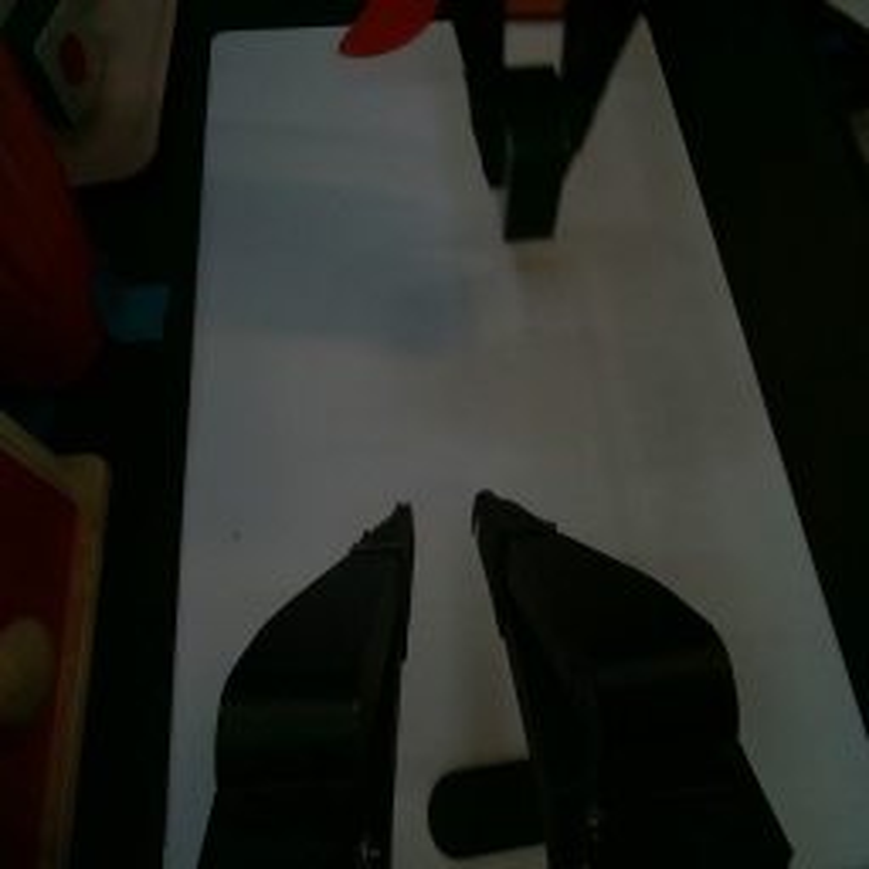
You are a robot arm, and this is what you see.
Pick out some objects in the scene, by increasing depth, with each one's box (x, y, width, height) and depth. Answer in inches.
wooden tray: [0, 414, 109, 455]; 6.8 in
red plastic object: [0, 44, 102, 343]; 7.8 in
blue object: [92, 265, 78, 78]; 9.1 in

